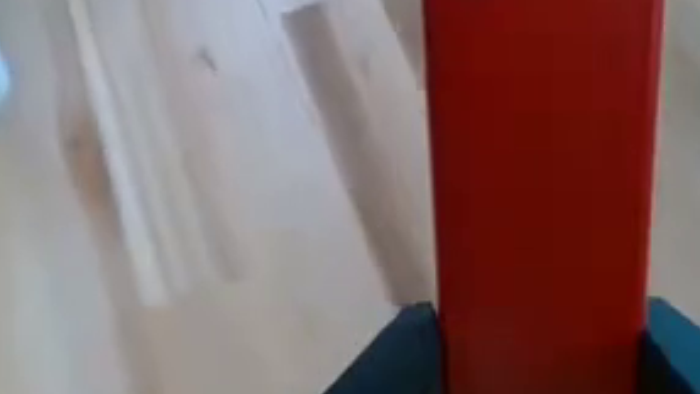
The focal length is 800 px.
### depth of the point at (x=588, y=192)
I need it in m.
About 0.083 metres from the camera.

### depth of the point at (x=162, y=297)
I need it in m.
About 0.312 metres from the camera.

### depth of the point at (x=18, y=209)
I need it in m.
About 0.335 metres from the camera.

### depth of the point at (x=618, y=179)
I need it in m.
About 0.082 metres from the camera.

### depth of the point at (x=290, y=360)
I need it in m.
About 0.296 metres from the camera.

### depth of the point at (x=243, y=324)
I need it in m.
About 0.304 metres from the camera.

